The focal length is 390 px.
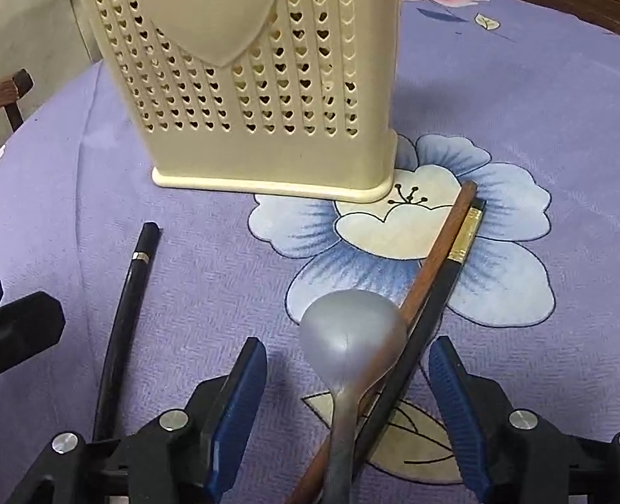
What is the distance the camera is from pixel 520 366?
120 millimetres

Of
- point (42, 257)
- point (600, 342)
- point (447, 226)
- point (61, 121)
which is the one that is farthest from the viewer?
point (61, 121)

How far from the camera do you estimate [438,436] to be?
0.111 meters

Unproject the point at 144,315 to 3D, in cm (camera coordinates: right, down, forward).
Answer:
(-7.1, 2.7, 15.4)

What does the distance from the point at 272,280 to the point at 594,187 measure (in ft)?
0.573

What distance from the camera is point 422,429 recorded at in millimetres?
114

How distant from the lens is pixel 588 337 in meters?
0.119

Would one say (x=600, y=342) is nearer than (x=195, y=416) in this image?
No

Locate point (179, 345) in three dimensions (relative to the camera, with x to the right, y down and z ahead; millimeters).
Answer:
(-52, 37, 144)

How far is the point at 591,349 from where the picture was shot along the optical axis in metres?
0.115

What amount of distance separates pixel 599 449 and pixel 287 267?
131 mm

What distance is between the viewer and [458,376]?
94mm

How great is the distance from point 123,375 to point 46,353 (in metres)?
0.048

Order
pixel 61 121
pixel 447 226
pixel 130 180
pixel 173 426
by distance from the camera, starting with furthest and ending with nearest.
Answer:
pixel 61 121
pixel 130 180
pixel 447 226
pixel 173 426

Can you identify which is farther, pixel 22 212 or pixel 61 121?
pixel 61 121

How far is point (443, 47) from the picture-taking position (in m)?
0.291

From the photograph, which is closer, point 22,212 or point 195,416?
point 195,416

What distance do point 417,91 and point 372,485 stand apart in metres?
0.236

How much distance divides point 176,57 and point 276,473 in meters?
0.160

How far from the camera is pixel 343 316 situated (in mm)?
130

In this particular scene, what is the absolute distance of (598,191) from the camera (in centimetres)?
16.5

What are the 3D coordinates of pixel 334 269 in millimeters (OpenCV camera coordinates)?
(10, 7, 159)

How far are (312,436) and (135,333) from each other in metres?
0.084
